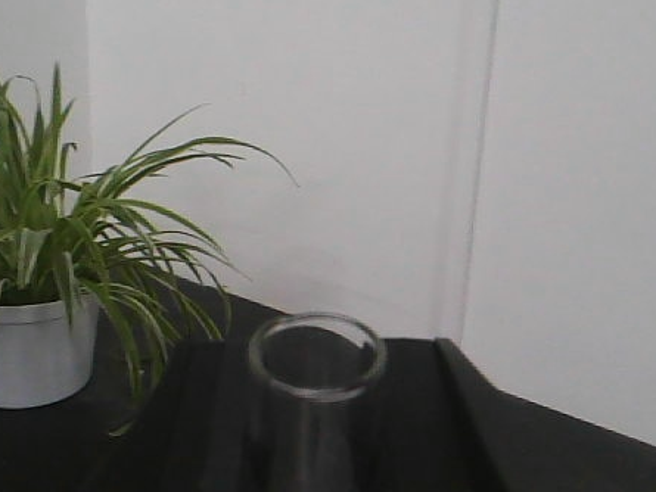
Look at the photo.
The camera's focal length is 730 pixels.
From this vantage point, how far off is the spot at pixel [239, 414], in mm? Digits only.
98
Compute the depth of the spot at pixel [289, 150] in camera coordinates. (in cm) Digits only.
105.8
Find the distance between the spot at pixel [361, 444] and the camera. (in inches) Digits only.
3.7
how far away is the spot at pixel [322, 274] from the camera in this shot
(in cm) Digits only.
107.4
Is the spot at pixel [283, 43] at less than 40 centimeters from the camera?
no
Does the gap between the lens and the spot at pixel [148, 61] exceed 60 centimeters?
yes
